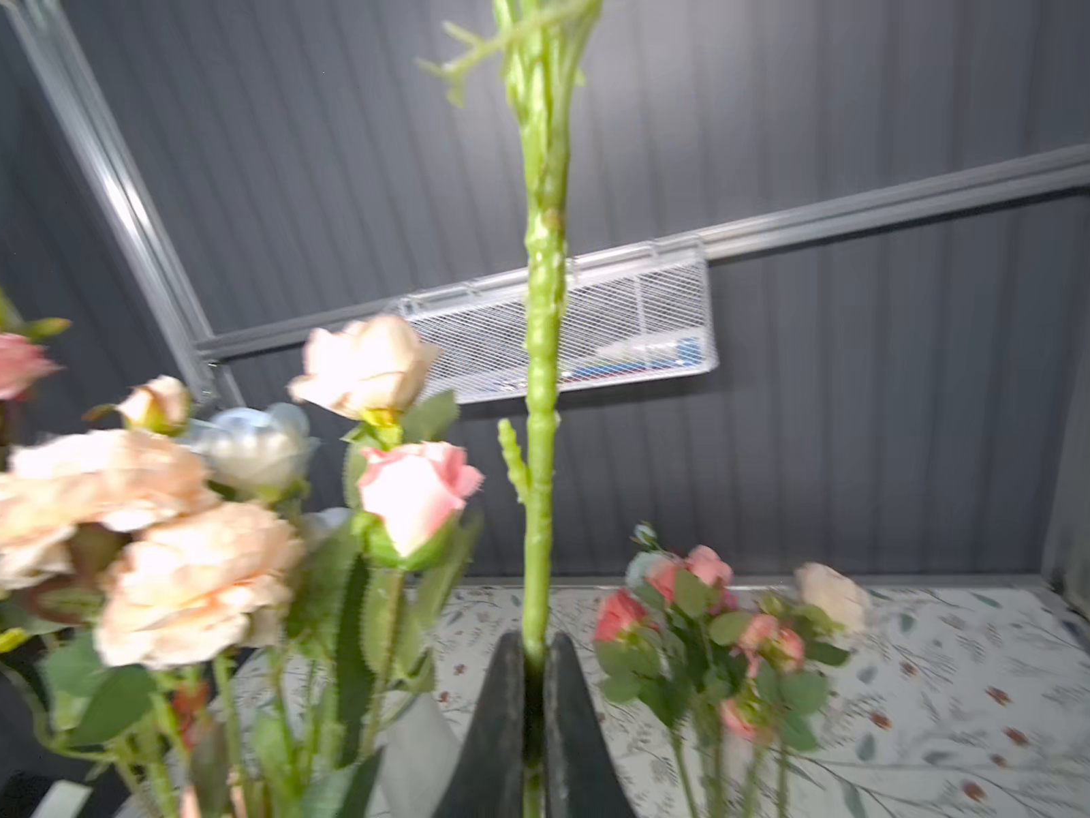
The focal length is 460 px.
After a horizontal flip (left swapped with right), which half of the image would the bloom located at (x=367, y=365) be in, right or left?
right
Should the camera pan right to bring the bloom to the centre of the shot?
no
